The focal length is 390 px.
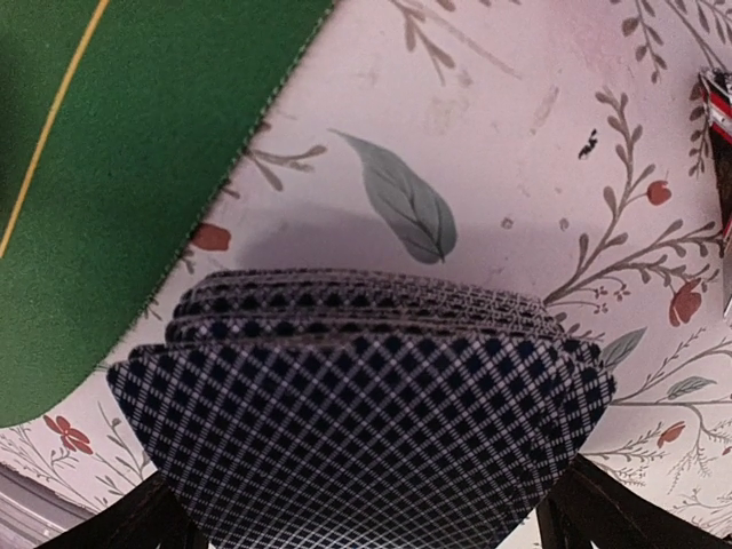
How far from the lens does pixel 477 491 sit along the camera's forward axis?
0.06 m

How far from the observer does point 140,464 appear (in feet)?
0.31

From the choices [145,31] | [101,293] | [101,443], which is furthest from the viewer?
[101,443]

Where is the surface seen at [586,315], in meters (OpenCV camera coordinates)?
(0.046, 0.009, 0.073)

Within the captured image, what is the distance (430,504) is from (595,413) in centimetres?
3.3

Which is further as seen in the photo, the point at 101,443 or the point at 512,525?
the point at 101,443

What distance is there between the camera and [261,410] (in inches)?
1.94

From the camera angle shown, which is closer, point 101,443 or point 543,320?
point 543,320

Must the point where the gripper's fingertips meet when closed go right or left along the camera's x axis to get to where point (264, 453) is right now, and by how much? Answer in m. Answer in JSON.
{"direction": "left", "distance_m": 0.017}

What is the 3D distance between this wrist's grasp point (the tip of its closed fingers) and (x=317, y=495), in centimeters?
4.0

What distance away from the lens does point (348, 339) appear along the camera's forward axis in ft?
0.16

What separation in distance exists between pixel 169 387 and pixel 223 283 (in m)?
0.02

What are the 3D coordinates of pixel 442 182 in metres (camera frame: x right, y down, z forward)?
(0.012, -0.015, 0.061)

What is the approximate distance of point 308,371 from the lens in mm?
48

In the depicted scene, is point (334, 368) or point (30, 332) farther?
point (30, 332)

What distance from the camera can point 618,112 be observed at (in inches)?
2.17

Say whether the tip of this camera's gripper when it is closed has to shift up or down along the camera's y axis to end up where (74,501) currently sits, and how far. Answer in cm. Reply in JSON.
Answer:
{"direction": "down", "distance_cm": 4.5}

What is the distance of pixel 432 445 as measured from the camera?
53mm

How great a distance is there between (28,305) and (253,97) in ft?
0.25

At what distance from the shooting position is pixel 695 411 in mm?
90

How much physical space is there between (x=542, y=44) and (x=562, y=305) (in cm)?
4.9

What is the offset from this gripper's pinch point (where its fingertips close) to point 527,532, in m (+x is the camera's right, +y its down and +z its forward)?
(0.058, 0.043, 0.020)

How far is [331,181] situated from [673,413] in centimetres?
11.9

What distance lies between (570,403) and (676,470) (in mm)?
124

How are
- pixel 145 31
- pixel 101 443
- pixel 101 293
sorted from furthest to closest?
pixel 101 443 > pixel 101 293 > pixel 145 31

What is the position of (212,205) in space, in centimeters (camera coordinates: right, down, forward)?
(-2.6, -1.1, 6.2)

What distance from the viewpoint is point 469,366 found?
0.05 meters
